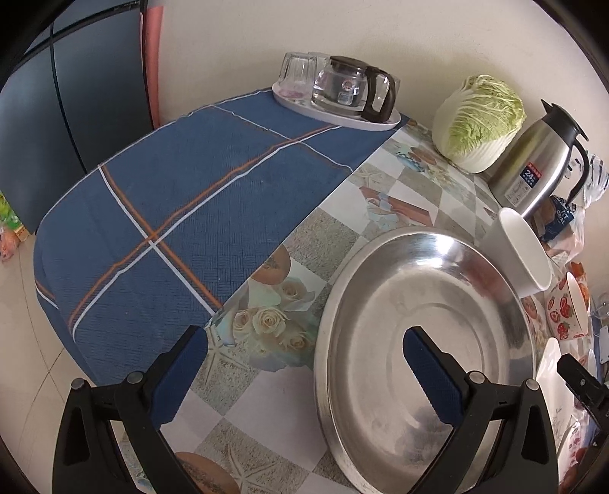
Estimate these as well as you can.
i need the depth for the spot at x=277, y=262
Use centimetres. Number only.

18.0

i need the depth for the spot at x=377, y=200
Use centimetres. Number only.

24.1

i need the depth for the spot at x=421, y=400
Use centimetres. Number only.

13.6

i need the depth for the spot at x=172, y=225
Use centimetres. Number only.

18.2

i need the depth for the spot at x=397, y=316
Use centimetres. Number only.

17.1

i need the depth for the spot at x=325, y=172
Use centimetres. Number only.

25.0

